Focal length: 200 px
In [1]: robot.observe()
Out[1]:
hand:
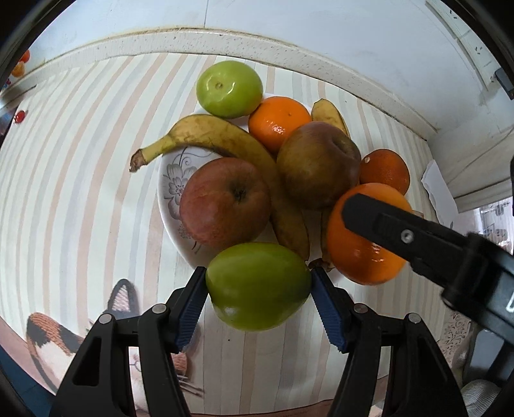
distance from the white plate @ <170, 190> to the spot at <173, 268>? 0.07 meters.
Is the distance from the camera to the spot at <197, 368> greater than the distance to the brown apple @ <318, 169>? Yes.
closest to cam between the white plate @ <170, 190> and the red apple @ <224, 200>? The red apple.
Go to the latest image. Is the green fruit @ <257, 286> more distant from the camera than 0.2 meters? No.
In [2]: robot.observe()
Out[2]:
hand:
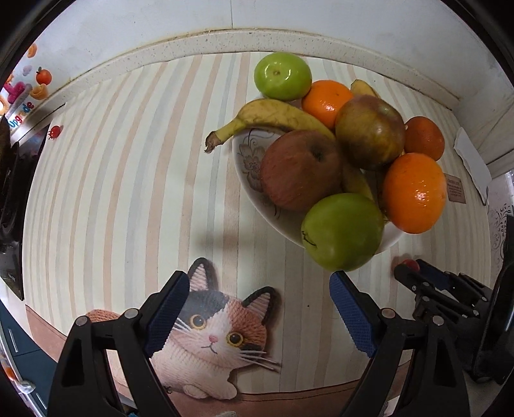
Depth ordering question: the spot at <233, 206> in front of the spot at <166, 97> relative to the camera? Yes.
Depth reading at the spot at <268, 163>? 0.14 meters.
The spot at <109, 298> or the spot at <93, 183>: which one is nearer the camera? The spot at <109, 298>.
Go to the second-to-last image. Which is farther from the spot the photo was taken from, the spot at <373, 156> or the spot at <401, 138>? The spot at <401, 138>.
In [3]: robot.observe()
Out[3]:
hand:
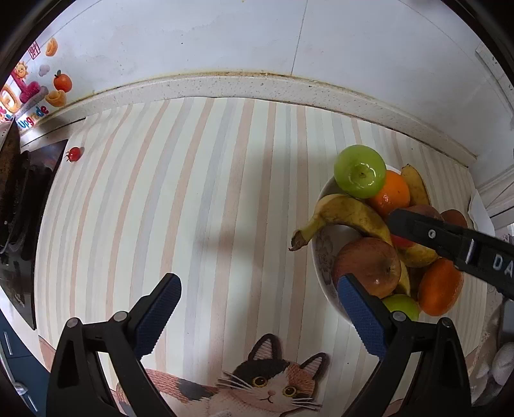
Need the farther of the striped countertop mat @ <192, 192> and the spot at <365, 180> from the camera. The striped countertop mat @ <192, 192>.
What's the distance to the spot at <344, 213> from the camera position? 0.17 meters.
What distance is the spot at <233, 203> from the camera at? 0.22 meters.
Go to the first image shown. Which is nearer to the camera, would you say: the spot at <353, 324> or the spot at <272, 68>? The spot at <353, 324>.
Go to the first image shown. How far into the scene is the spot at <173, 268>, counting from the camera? 0.15 meters.
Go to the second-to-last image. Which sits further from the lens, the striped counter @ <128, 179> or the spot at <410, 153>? The striped counter @ <128, 179>.
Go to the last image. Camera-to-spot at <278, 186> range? 0.23 meters.
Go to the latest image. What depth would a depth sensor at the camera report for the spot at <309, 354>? 0.17 meters.
